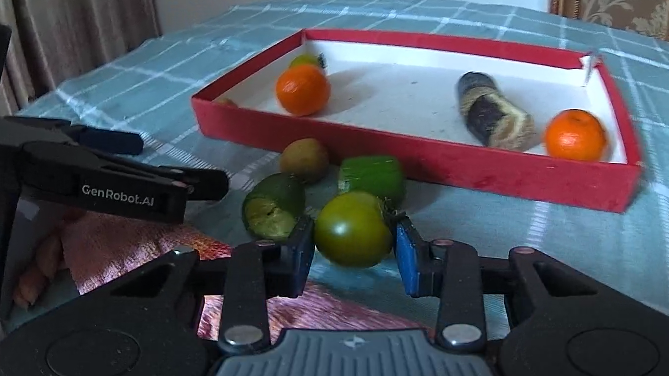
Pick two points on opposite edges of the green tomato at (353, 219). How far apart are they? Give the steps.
Actual span: about 2.7 cm
Opposite edges: (353, 191), (353, 266)
Span in pixels = 266 - 191 = 75 px
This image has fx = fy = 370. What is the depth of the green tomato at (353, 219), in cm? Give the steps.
Distance from the camera = focal length * actual span / span in pixels = 370 * 2.7 / 75 = 13.3 cm
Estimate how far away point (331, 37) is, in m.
0.401
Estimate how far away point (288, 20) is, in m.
0.598
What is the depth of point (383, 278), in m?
0.162
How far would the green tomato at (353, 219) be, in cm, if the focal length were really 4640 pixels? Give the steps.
Distance from the camera = focal length * actual span / span in pixels = 4640 * 2.7 / 75 = 167.0 cm
